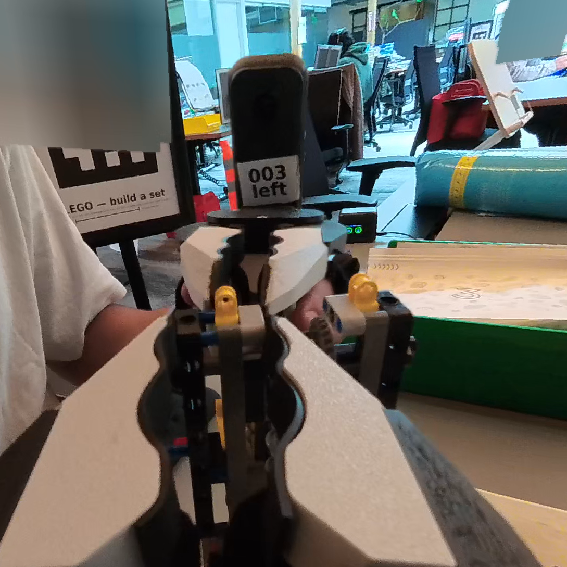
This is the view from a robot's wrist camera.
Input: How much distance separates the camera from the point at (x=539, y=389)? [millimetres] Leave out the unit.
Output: 420
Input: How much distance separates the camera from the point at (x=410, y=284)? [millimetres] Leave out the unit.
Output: 600
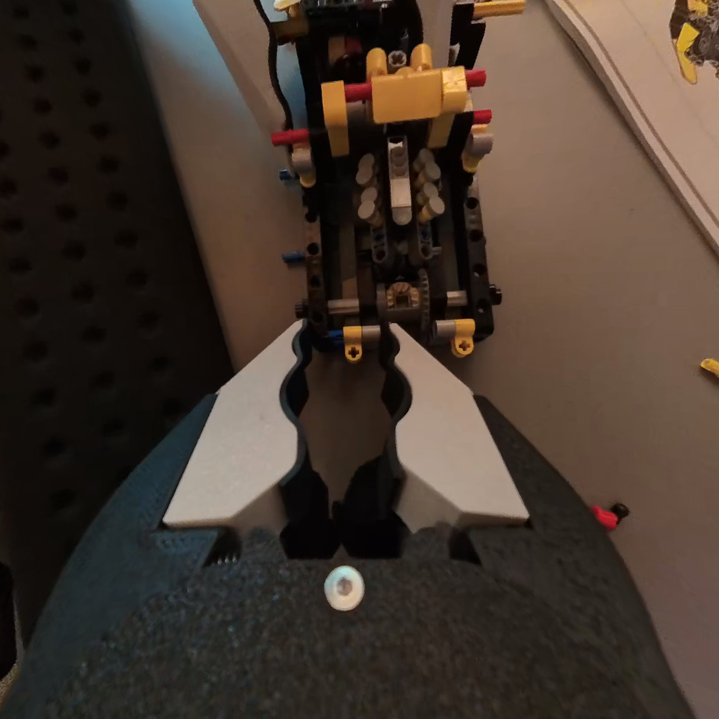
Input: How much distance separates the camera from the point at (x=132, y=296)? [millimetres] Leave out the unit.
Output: 149
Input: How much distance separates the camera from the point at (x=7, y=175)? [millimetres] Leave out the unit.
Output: 155
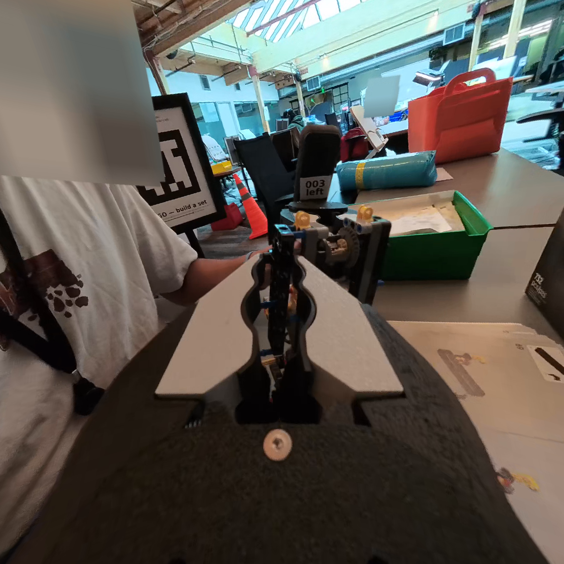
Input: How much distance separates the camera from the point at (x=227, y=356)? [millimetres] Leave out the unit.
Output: 73
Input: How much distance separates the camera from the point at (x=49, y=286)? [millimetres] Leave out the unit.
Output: 266
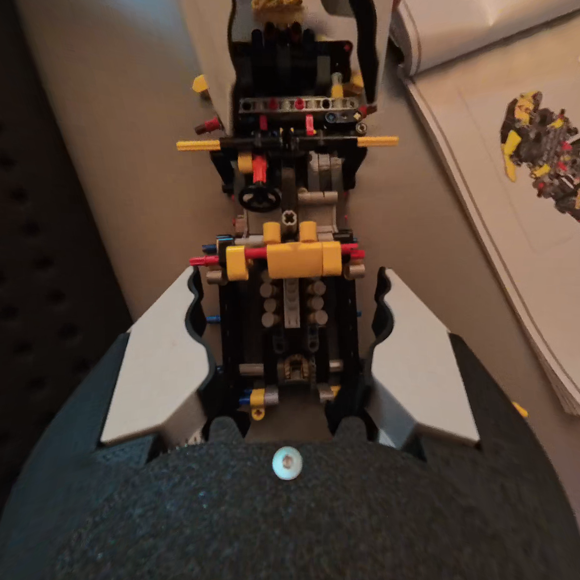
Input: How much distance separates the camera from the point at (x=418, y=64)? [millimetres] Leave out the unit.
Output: 170
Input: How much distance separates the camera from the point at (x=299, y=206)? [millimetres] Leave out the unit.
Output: 146
